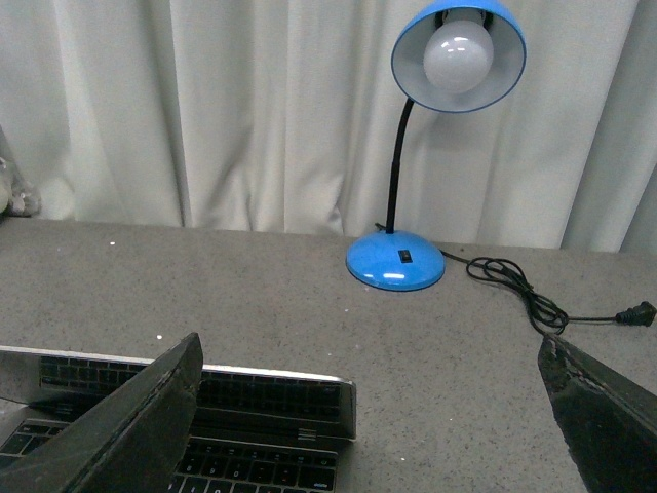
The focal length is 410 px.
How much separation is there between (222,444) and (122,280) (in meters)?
0.317

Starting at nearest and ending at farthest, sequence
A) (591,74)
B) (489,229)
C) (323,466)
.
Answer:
1. (323,466)
2. (591,74)
3. (489,229)

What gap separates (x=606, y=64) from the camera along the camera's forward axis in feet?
1.646

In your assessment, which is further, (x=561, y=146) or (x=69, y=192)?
(x=69, y=192)

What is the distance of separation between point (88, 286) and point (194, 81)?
0.313 metres

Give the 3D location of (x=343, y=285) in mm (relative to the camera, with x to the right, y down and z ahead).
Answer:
(19, 45, 552)

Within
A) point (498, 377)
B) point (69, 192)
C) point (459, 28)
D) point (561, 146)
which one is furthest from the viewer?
point (69, 192)

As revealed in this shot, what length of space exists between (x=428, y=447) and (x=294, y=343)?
0.176 metres

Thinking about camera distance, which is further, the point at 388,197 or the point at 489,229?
the point at 489,229

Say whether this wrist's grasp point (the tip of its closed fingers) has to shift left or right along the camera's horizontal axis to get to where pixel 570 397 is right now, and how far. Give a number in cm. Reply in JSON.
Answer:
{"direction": "right", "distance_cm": 4.4}

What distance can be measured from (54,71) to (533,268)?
76.5cm

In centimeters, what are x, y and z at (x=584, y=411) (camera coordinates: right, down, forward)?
(5.3, 3.3, 8.3)

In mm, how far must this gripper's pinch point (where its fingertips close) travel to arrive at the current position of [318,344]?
363

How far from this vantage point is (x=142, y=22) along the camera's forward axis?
0.537 meters

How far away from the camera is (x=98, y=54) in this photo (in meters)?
0.546

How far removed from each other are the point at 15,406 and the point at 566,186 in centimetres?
70.9

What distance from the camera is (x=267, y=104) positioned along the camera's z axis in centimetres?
59.9

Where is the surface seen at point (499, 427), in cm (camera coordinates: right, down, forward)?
(15.3, 15.8, 36.6)

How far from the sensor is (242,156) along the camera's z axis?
0.644 meters

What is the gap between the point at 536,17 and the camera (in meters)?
0.504

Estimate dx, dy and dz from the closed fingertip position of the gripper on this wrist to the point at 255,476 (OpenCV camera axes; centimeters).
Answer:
(-6.6, 15.3, 21.8)

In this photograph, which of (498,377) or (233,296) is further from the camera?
(233,296)

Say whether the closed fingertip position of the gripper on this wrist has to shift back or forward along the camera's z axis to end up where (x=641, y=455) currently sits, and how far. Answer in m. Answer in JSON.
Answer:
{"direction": "back", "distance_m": 0.030}

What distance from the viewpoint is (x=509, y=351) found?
0.445 metres

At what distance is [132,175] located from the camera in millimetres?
639

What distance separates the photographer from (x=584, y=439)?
8.4 cm

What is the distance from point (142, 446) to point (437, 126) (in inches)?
22.12
